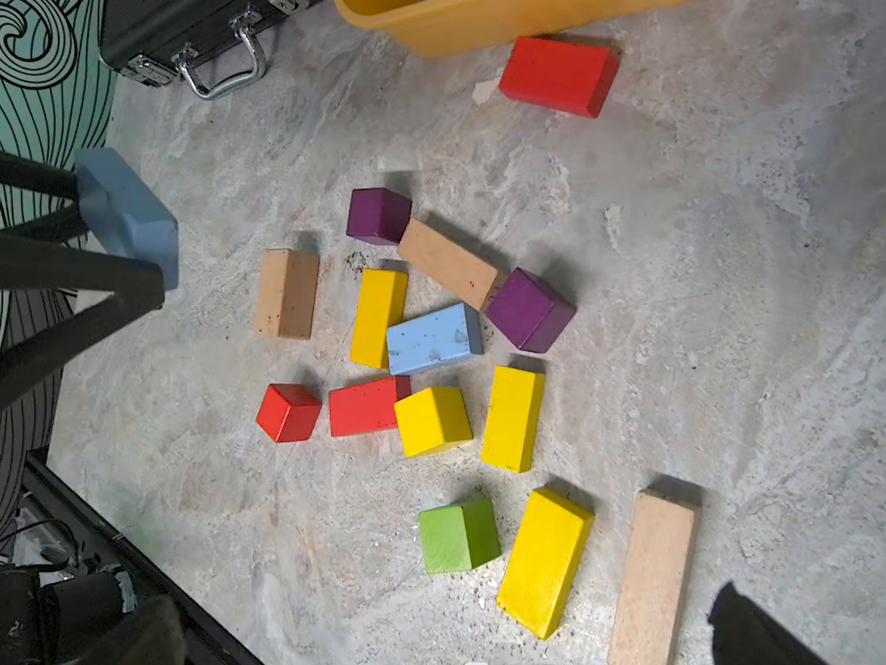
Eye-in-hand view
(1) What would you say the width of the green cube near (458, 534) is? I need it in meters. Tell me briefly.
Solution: 0.041 m, roughly.
